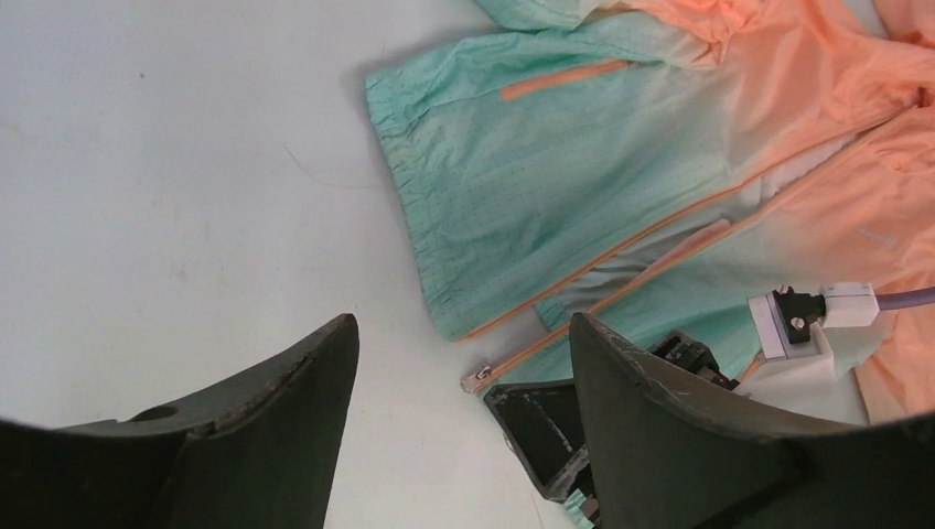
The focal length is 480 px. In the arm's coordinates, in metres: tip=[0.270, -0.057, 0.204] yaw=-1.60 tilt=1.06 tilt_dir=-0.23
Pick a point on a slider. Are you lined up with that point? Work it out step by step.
Slider: at (476, 380)
Where the gripper would land if lowered straight down: (372, 327)
Error right in the picture ≈ 0.079 m
Error up in the picture ≈ -0.039 m
Picture right, in the arm's axes = (cos(yaw), sin(yaw)) = (cos(-1.60), sin(-1.60)) = (-0.029, -1.000)
Picture up, in the arm's axes = (-sin(yaw), cos(yaw)) = (1.000, -0.029)
Move = error right * picture right + error up * picture up = 0.079 * (-0.029, -1.000) + (-0.039) * (1.000, -0.029) = (-0.041, -0.078) m
Goal = tip + move = (0.270, -0.057) + (-0.041, -0.078) = (0.229, -0.135) m
Distance to move = sqrt((-0.041)^2 + (-0.078)^2) = 0.088 m
Lined up (within 0.02 m)? 0.088 >= 0.02, so no
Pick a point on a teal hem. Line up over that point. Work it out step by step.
Teal hem: at (415, 216)
Where the gripper would land if lowered straight down: (372, 327)
Error right in the picture ≈ 0.029 m
Error up in the picture ≈ 0.081 m
Picture right, in the arm's axes = (cos(yaw), sin(yaw)) = (cos(-1.60), sin(-1.60)) = (-0.029, -1.000)
Picture up, in the arm's axes = (-sin(yaw), cos(yaw)) = (1.000, -0.029)
Move = error right * picture right + error up * picture up = 0.029 * (-0.029, -1.000) + 0.081 * (1.000, -0.029) = (0.080, -0.031) m
Goal = tip + move = (0.270, -0.057) + (0.080, -0.031) = (0.350, -0.088) m
Distance to move = sqrt(0.080^2 + (-0.031)^2) = 0.086 m
Lined up before moving (within 0.02 m)? 0.086 >= 0.02, so no
